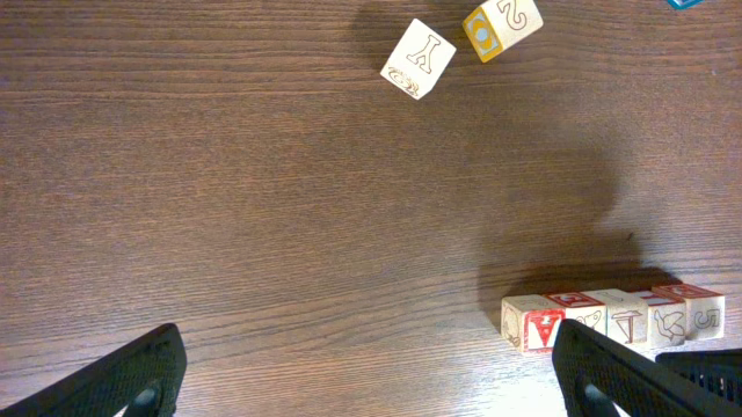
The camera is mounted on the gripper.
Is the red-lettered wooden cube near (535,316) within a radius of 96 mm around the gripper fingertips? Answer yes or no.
No.
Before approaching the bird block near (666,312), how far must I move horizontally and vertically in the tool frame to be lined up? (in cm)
Right 20.0 cm and down 10.2 cm.
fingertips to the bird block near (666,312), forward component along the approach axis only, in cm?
12.7 cm.
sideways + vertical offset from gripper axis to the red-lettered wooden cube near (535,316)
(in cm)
Right 10.5 cm and down 9.6 cm.
